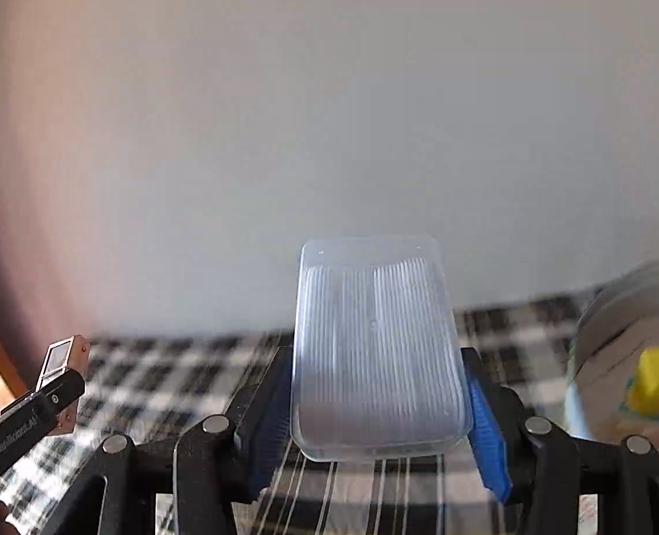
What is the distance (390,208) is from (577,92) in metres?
0.195

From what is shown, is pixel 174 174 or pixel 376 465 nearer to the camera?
pixel 376 465

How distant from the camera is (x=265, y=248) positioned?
0.339 m

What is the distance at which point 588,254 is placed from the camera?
265mm

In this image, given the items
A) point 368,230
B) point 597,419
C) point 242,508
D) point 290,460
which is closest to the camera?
point 597,419

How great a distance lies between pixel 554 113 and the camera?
22.9 cm

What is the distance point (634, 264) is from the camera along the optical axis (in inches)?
10.02

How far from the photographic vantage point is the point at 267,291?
1.169 ft

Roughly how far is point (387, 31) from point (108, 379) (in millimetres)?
456

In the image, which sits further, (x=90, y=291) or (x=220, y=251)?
(x=90, y=291)

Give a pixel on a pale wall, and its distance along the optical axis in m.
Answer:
(371, 67), 0.253 m

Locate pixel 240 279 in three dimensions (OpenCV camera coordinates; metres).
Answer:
(-0.092, 0.012, 0.359)

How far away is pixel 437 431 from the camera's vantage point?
85 mm

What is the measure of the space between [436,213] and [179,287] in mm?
286

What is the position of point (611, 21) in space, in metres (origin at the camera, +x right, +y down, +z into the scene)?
(0.232, -0.214, 0.176)

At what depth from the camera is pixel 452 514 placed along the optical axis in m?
0.138

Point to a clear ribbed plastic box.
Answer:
[375, 351]

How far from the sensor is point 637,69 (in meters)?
0.187

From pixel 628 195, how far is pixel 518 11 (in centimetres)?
19.0
